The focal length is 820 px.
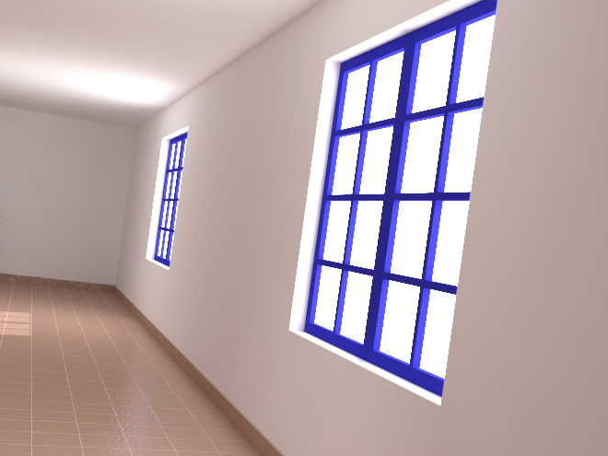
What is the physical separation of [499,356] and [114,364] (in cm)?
469

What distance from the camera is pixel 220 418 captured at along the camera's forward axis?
514 cm

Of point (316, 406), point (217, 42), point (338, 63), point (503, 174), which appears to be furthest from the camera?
point (217, 42)

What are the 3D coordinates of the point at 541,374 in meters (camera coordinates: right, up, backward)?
(0.64, -0.40, -2.18)

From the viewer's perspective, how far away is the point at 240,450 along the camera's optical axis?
4444 millimetres

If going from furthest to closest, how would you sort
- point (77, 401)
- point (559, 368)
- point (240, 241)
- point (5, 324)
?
point (5, 324)
point (240, 241)
point (77, 401)
point (559, 368)

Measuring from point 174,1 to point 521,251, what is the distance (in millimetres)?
3285

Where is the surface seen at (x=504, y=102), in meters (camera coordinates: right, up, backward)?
(0.63, 0.39, -2.56)

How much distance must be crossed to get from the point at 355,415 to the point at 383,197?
94 centimetres

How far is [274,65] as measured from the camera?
17.4ft

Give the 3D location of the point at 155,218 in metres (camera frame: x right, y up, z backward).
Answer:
(-1.75, 0.11, -9.72)

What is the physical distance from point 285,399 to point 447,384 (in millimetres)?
1684

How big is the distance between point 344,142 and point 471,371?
81.2 inches

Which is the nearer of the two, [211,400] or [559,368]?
[559,368]

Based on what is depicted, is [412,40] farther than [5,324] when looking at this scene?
No

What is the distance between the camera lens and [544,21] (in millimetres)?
2410

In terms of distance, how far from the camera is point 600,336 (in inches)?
78.0

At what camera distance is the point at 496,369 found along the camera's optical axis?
2.39m

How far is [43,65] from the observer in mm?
7969

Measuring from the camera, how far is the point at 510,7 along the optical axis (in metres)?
2.60

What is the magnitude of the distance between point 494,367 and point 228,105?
4.41 m

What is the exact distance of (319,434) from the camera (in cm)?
368

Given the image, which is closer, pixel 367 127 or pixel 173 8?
pixel 367 127
